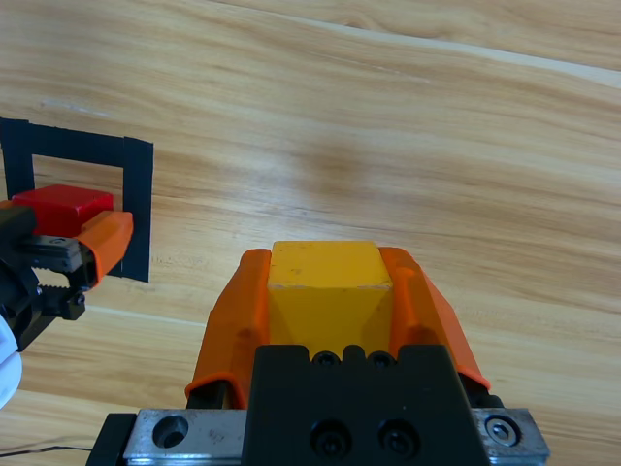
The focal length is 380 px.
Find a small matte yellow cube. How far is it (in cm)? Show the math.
Location: (331, 286)
Edge pixels: (270, 299), (392, 298)
Apparent size = sqrt((392 - 270)**2 + (299 - 298)**2) = 122 px
True size ~ 3.8 cm
Depth = focal length * true size / apparent size = 380 * 3.8 / 122 = 11.8 cm
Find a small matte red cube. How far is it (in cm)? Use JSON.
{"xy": [63, 208], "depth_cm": 22.1}
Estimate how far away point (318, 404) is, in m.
0.070
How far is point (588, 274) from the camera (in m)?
0.271
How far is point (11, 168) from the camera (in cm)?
25.7
